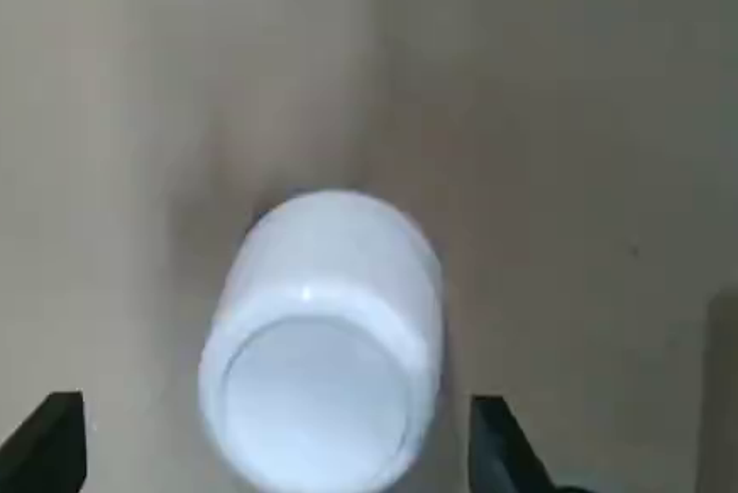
Prompt: Say whether the arm needs to shift left or right to align with the smooth pale cylindrical cup.
Response: Hmm, right.

Prompt: Quick one: in the hand's frame, is the smooth pale cylindrical cup up or down from the tool line, and how far?
Response: 0.8 inches up in the tool frame.

